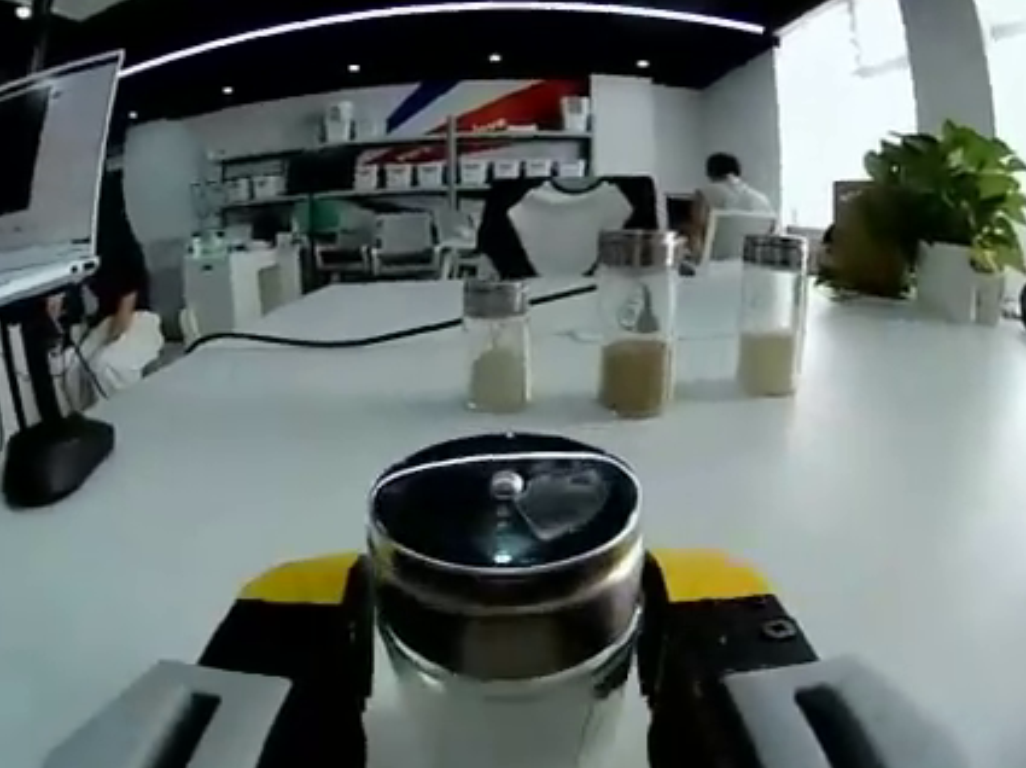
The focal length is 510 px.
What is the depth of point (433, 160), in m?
4.911
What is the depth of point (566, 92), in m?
4.889
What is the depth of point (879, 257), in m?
0.816
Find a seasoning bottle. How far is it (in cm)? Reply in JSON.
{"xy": [640, 262], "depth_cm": 30.8}
